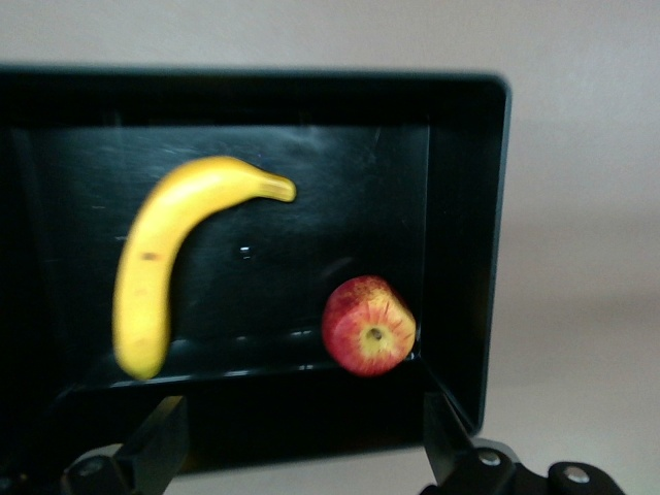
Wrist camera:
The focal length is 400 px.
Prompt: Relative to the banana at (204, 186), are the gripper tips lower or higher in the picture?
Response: Lower.

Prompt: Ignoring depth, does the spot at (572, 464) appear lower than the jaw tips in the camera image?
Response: Yes.

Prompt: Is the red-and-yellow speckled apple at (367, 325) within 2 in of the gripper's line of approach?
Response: Yes.

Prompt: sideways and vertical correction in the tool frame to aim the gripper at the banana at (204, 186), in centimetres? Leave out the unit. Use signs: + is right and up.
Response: [-7.8, 9.7]

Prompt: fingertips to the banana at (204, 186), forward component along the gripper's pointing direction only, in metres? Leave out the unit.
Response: 0.117

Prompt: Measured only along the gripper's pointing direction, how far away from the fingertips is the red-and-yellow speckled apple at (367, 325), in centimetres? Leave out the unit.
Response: 12.1

